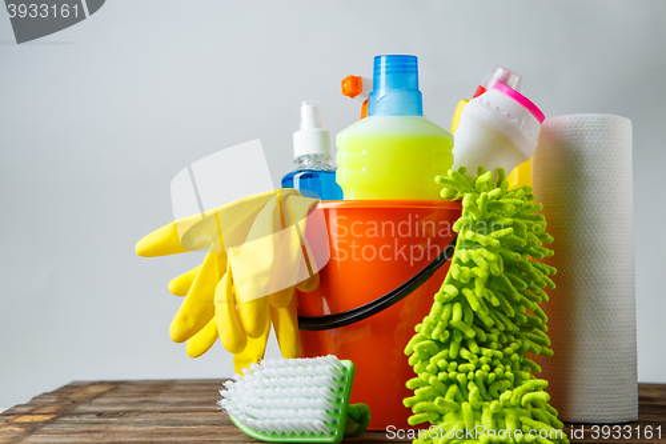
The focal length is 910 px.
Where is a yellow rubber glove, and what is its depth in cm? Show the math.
Position in the image: (251, 271)
Endpoints: (200, 355), (271, 192)
Size in the image = √((271 − 200)² + (355 − 192)²) = 178 px
Physical size ≈ 12.5 cm
Distance = focal length × physical size ÷ size in the image = 910 × 12.5 ÷ 178 = 63.9 cm
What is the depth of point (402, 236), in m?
0.63
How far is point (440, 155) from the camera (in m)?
0.64
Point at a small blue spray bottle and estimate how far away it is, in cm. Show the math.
Position in the image: (313, 158)
Endpoints: (307, 102), (316, 198)
Size in the image = √((316 − 307)² + (198 − 102)²) = 96 px
Physical size ≈ 7.9 cm
Distance = focal length × physical size ÷ size in the image = 910 × 7.9 ÷ 96 = 74.9 cm
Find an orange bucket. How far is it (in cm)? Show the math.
Position in the image: (378, 294)
Endpoints: (370, 427), (394, 200)
Size in the image = √((394 − 370)² + (427 − 200)²) = 228 px
Physical size ≈ 15.8 cm
Distance = focal length × physical size ÷ size in the image = 910 × 15.8 ÷ 228 = 63.1 cm
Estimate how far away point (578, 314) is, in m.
0.66
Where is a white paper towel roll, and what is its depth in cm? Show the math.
Position in the image: (589, 267)
Endpoints: (584, 115), (597, 422)
Size in the image = √((597 − 584)² + (422 − 115)²) = 307 px
Physical size ≈ 22.2 cm
Distance = focal length × physical size ÷ size in the image = 910 × 22.2 ÷ 307 = 65.8 cm
